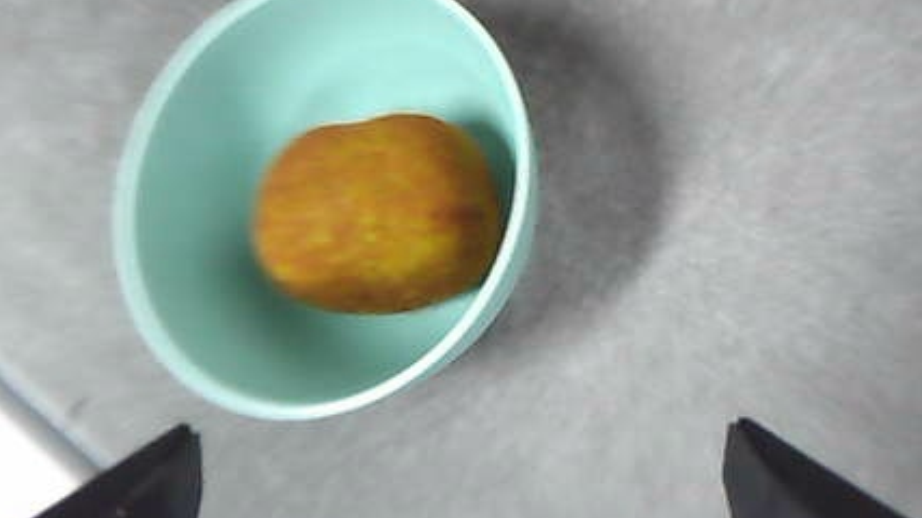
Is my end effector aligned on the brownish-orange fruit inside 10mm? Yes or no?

no

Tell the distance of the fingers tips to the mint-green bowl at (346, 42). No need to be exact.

191mm

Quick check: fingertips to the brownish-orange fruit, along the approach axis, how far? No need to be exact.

135mm

